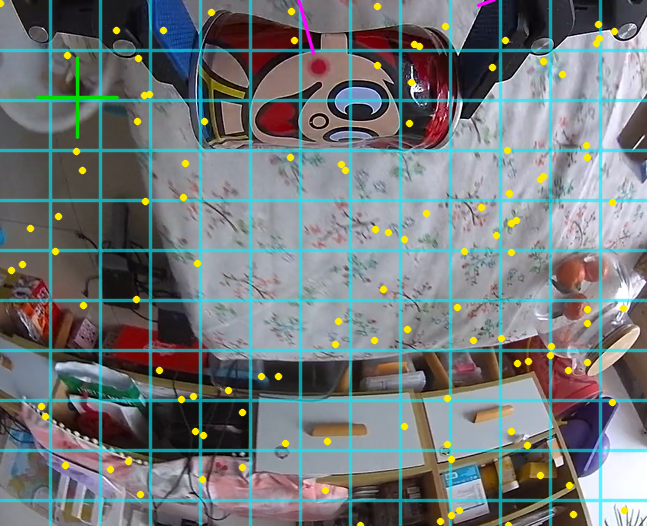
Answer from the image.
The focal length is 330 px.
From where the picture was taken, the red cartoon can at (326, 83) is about 8.3 cm away.
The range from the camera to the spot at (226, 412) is 70.0 cm.
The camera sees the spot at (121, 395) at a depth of 68.0 cm.
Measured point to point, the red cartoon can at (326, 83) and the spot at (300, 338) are 33.2 cm apart.
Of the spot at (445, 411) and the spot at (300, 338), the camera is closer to the spot at (300, 338).
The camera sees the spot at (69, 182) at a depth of 57.1 cm.
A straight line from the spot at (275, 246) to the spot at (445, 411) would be 68.8 cm long.
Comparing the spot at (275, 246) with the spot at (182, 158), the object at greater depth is the spot at (275, 246).
